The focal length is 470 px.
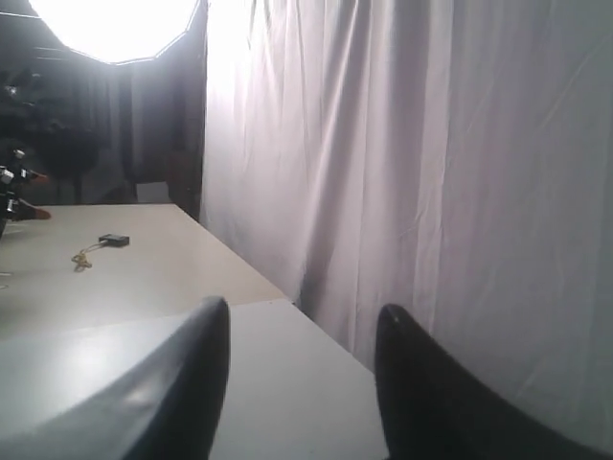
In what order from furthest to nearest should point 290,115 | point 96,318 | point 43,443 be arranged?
point 290,115 > point 96,318 > point 43,443

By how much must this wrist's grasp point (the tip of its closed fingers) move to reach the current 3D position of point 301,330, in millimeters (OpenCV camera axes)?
(-9, 228, 895)

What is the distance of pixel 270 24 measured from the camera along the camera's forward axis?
62.99 inches

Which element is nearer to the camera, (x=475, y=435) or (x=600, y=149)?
(x=475, y=435)

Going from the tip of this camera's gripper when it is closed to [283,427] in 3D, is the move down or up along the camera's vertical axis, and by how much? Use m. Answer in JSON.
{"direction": "down", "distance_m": 0.286}

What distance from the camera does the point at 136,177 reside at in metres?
3.118

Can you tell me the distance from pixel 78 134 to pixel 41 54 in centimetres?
56.1

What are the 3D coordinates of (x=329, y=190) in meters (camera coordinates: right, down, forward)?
(0.059, -0.048, 1.181)

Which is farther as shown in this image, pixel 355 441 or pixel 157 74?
pixel 157 74

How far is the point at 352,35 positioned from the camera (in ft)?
3.514

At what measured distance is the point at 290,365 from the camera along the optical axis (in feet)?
2.844

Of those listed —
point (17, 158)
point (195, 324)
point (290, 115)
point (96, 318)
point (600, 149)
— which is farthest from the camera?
point (17, 158)

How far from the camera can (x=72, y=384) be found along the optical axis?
2.604 ft

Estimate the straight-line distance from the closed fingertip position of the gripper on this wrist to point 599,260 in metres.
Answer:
0.616

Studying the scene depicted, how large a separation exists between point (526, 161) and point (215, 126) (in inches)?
67.99

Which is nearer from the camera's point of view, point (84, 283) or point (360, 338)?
point (360, 338)

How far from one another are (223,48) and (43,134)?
5.757 feet

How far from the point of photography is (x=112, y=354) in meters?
0.896

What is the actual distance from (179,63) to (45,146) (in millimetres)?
1112

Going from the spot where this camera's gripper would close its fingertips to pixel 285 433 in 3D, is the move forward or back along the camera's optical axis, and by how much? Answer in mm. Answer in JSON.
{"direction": "forward", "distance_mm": 560}

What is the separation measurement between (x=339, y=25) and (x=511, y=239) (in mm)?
683

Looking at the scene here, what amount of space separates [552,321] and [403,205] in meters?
0.359

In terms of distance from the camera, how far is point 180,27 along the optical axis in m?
2.433

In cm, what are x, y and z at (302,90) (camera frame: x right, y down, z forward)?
(-1.0, -34.4, 137.0)

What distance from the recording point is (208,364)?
9.4 cm

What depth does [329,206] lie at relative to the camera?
119.7cm

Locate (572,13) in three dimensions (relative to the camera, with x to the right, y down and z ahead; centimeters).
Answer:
(35.7, -26.2, 63.8)
